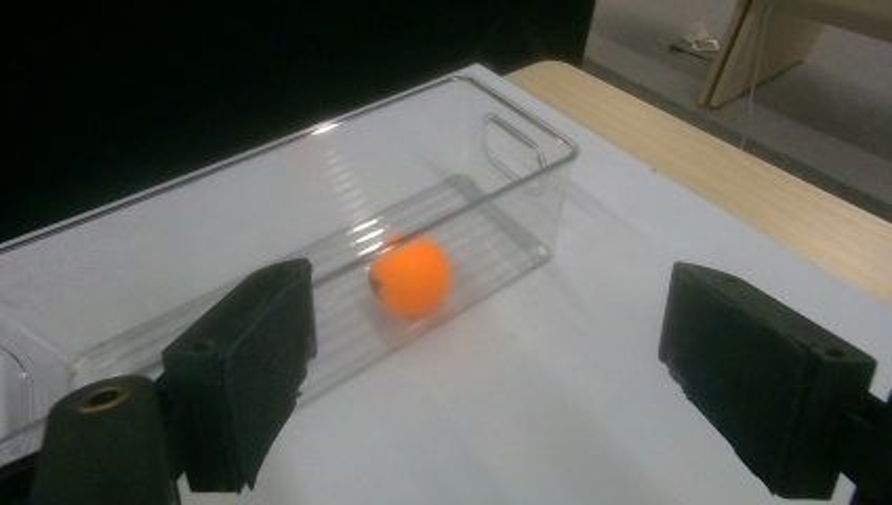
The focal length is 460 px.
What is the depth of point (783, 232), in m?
0.298
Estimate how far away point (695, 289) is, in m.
0.087
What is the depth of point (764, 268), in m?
0.256
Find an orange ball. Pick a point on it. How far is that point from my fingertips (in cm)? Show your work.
Where the fingertips would meet: at (481, 279), depth ≈ 11.2 cm
Orange ball: at (411, 272), depth ≈ 21.0 cm
Forward = object depth - fingertip depth = 21.0 - 11.2 = 9.8 cm
Right of the fingertips ≈ -2.4 cm
Down from the fingertips ≈ 0.3 cm
Distance = √(forward² + right² + down²) = √(9.8² + (-2.4)² + 0.3²) = 10.1 cm
